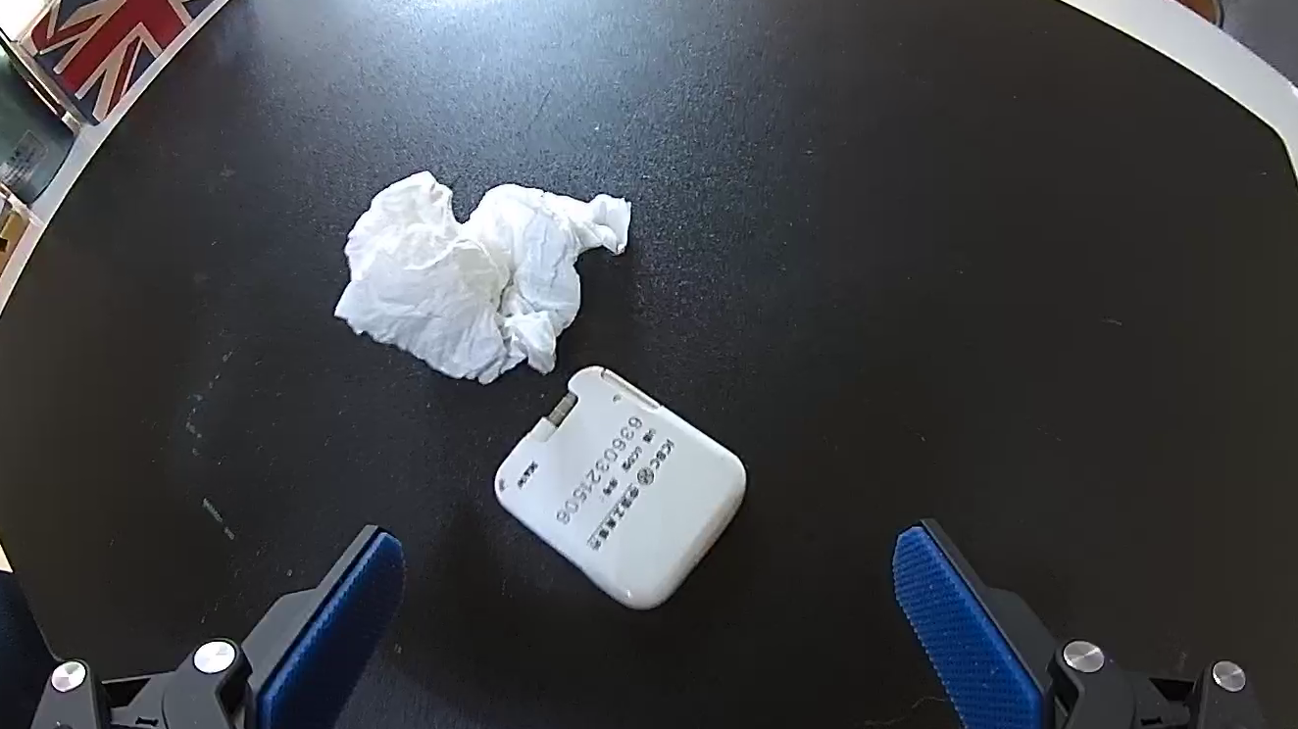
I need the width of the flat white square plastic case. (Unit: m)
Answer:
0.047
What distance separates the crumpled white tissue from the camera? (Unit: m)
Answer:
0.132
